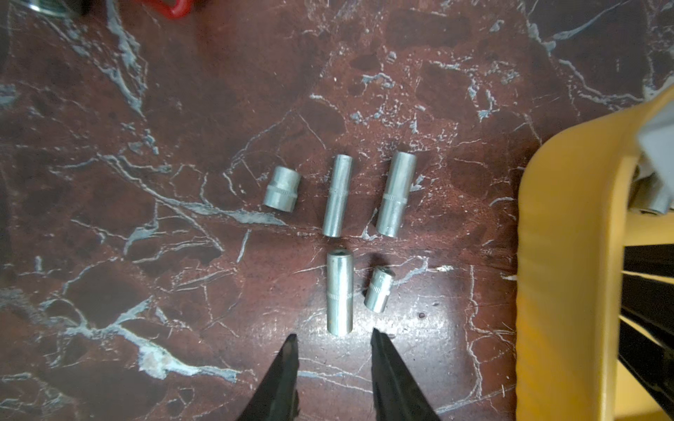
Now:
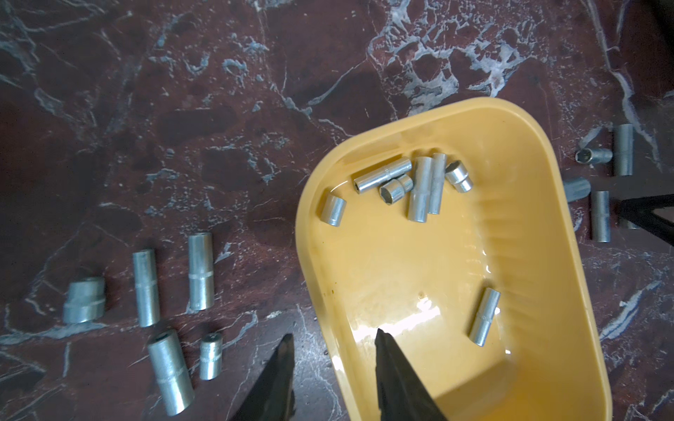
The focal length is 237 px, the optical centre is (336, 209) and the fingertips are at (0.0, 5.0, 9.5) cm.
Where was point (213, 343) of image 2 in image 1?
[387, 275]
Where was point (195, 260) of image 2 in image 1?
[397, 180]
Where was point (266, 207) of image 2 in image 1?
[471, 147]
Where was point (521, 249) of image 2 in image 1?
out of view
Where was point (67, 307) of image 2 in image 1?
[271, 189]
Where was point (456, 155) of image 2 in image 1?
out of view
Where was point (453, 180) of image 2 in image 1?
out of view
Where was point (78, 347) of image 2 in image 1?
[255, 237]
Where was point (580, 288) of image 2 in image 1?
out of view
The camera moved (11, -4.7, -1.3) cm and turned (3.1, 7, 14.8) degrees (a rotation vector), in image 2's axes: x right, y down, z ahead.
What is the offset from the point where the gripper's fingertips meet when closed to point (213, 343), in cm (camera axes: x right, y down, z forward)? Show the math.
In image 1: (387, 275)
Lens distortion: small
Without the rotation = (387, 275) rotated by (-3.1, -7, -14.8) degrees = (375, 276)
Shift in x = 375 − 213 = 162 px
Pixels from centre = 375 − 336 = 39 px
Depth = (focal length × move right − pixels from centre × move ahead) ÷ shift = (237 × 11 − 39 × (-1.3)) ÷ 162 = (2607 − (-50.7)) ÷ 162 = 2657.7 ÷ 162 = 16.4 cm
Right of the camera ≈ -8.6 cm
Down from the camera ≈ 8.7 cm
Offset = (right, down, depth) − fingertips = (-8.6, 8.7, 16.4) − (0.0, 5.0, 9.5) = (-8.6, 3.7, 6.9) cm
Between the fingers? no
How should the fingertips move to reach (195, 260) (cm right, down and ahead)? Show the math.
In image 1: (397, 180)
Lens distortion: small
Without the rotation = (397, 180) rotated by (-3.1, -7, -14.8) degrees = (359, 183)
Shift in x = 359 − 195 = 164 px
Pixels from centre = 359 − 336 = 23 px
Depth = (focal length × move right − pixels from centre × move ahead) ÷ shift = (237 × 11 − 23 × (-1.3)) ÷ 164 = (2607 − (-29.9)) ÷ 164 = 2636.9 ÷ 164 = 16.1 cm
Right of the camera ≈ -9.6 cm
Down from the camera ≈ 3.3 cm
Offset = (right, down, depth) − fingertips = (-9.6, 3.3, 16.1) − (0.0, 5.0, 9.5) = (-9.6, -1.7, 6.6) cm
Between the fingers? no
